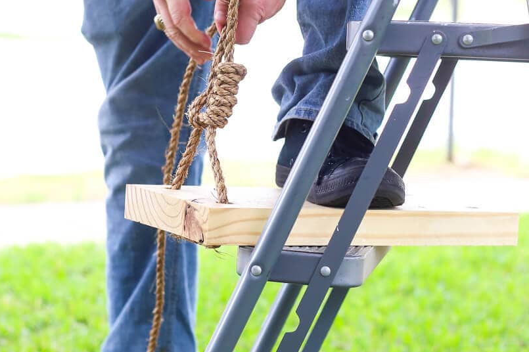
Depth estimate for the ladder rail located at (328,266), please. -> 1.65 m
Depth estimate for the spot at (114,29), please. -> 2.29 m
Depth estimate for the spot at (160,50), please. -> 2.26 m
